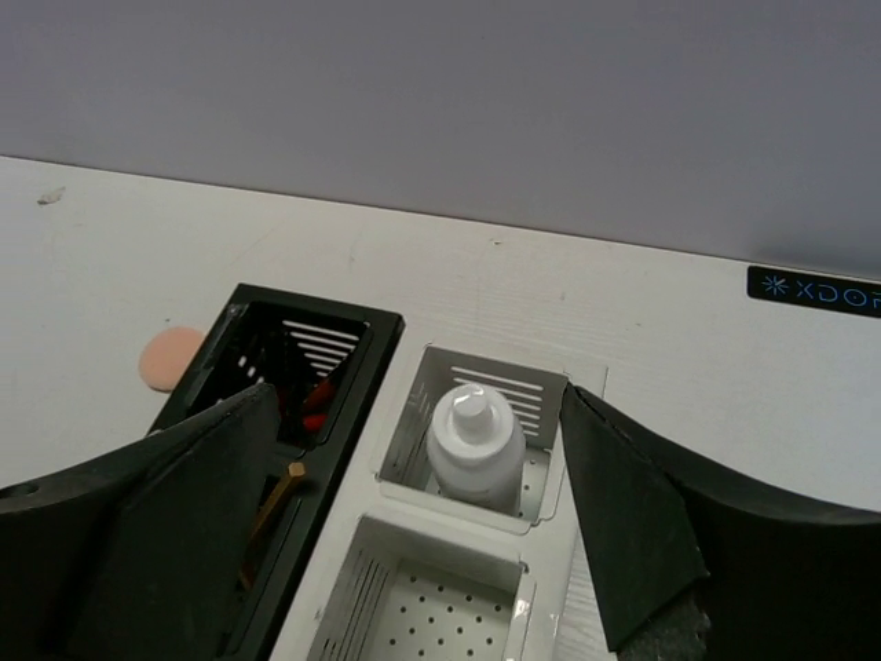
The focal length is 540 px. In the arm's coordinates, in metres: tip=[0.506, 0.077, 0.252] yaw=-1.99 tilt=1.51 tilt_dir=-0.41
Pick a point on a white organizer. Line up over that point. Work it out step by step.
White organizer: pixel (428, 606)
Going straight down, the gripper lands at: (454, 515)
Gap right in the picture: about -0.025 m
Gap up in the picture: about -0.020 m
Picture right, in the arm's axes = (cos(yaw), sin(yaw)) = (cos(-1.99), sin(-1.99)) = (-0.407, -0.913)
Picture up, in the arm's axes = (-sin(yaw), cos(yaw)) = (0.913, -0.407)
Move = gap right * picture right + gap up * picture up = -0.025 * (-0.407, -0.913) + (-0.020) * (0.913, -0.407) = (-0.008, 0.031) m
Goal = tip + move = (0.506, 0.077) + (-0.008, 0.031) = (0.498, 0.108) m
Length of the move = sqrt((-0.008)^2 + 0.031^2) = 0.032 m
Lined up to begin with (within 0.02 m)? 0.032 >= 0.02, so no
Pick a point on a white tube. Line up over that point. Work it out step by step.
White tube: pixel (475, 441)
Going straight down, the gripper lands at: (454, 515)
Gap right in the picture: about 0.012 m
Gap up in the picture: about 0.018 m
Picture right, in the arm's axes = (cos(yaw), sin(yaw)) = (cos(-1.99), sin(-1.99)) = (-0.407, -0.913)
Picture up, in the arm's axes = (-sin(yaw), cos(yaw)) = (0.913, -0.407)
Move = gap right * picture right + gap up * picture up = 0.012 * (-0.407, -0.913) + 0.018 * (0.913, -0.407) = (0.012, -0.018) m
Goal = tip + move = (0.506, 0.077) + (0.012, -0.018) = (0.518, 0.059) m
Length of the move = sqrt(0.012^2 + (-0.018)^2) = 0.022 m
Lined up to begin with (within 0.02 m)? 0.022 >= 0.02, so no
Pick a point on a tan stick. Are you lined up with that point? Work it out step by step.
Tan stick: pixel (282, 485)
Going straight down, the gripper lands at: (454, 515)
Gap right in the picture: about -0.077 m
Gap up in the picture: about 0.013 m
Picture right, in the arm's axes = (cos(yaw), sin(yaw)) = (cos(-1.99), sin(-1.99)) = (-0.407, -0.913)
Picture up, in the arm's axes = (-sin(yaw), cos(yaw)) = (0.913, -0.407)
Move = gap right * picture right + gap up * picture up = -0.077 * (-0.407, -0.913) + 0.013 * (0.913, -0.407) = (0.043, 0.065) m
Goal = tip + move = (0.506, 0.077) + (0.043, 0.065) = (0.549, 0.142) m
Length of the move = sqrt(0.043^2 + 0.065^2) = 0.078 m
Lined up (within 0.02 m)? 0.078 >= 0.02, so no
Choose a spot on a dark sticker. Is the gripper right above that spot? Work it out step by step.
Dark sticker: pixel (812, 289)
Going straight down, the gripper lands at: (454, 515)
Gap right in the picture: about 0.274 m
Gap up in the picture: about 0.206 m
Picture right, in the arm's axes = (cos(yaw), sin(yaw)) = (cos(-1.99), sin(-1.99)) = (-0.407, -0.913)
Picture up, in the arm's axes = (-sin(yaw), cos(yaw)) = (0.913, -0.407)
Move = gap right * picture right + gap up * picture up = 0.274 * (-0.407, -0.913) + 0.206 * (0.913, -0.407) = (0.077, -0.334) m
Goal = tip + move = (0.506, 0.077) + (0.077, -0.334) = (0.583, -0.257) m
Length of the move = sqrt(0.077^2 + (-0.334)^2) = 0.343 m
Lined up (within 0.02 m)? 0.343 >= 0.02, so no
